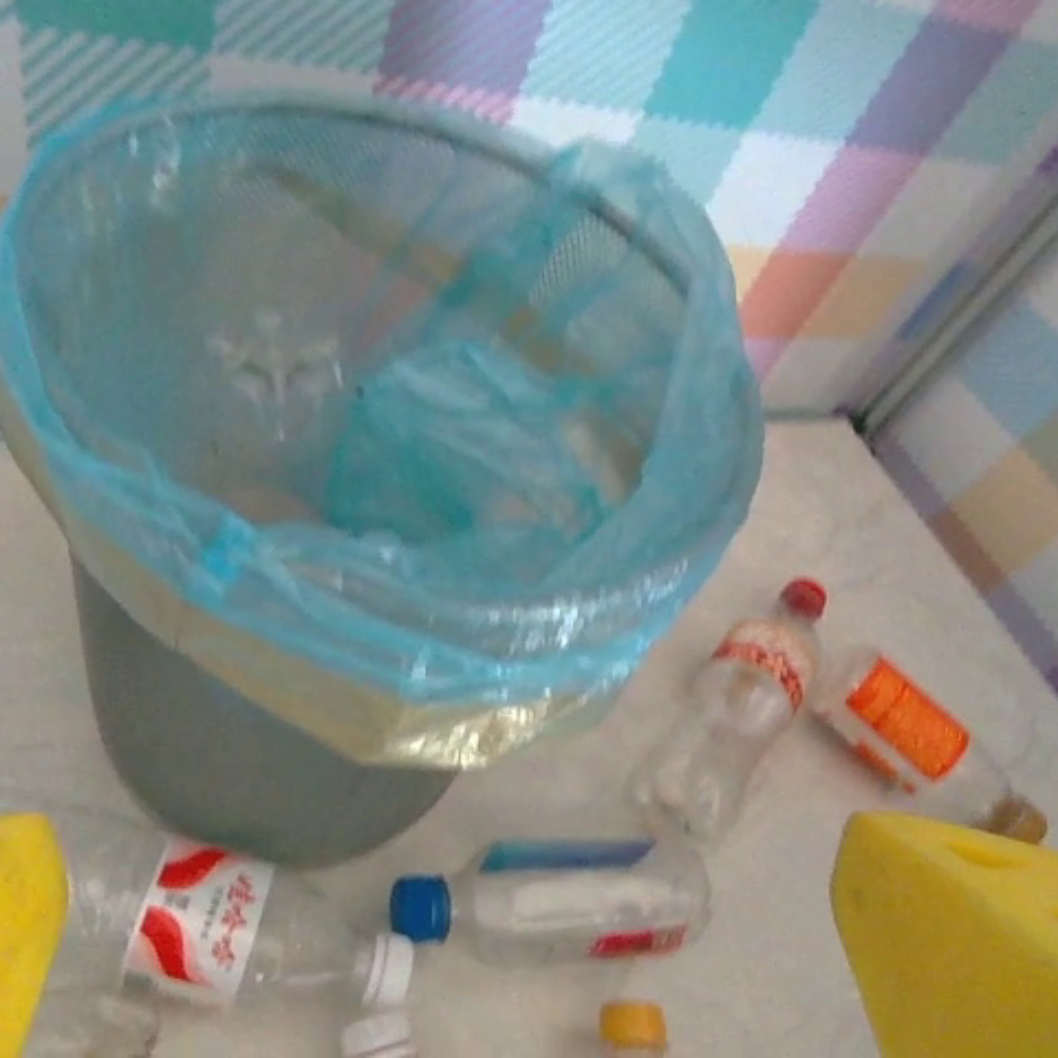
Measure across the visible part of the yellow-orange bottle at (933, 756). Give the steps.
True span ≈ 5.7 cm
Opposite edges: (904, 790), (963, 724)
Span in pixels = sqrt((963 - 904)^2 + (790 - 724)^2) = 89 px
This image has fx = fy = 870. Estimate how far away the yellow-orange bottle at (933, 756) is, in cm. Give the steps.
Depth = focal length * true span / span in pixels = 870 * 5.7 / 89 = 55.7 cm
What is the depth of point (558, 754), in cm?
52.9
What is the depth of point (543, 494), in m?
0.373
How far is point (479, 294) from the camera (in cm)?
41.9
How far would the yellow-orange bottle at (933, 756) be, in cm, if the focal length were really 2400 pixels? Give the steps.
Depth = focal length * true span / span in pixels = 2400 * 5.7 / 89 = 153.7 cm
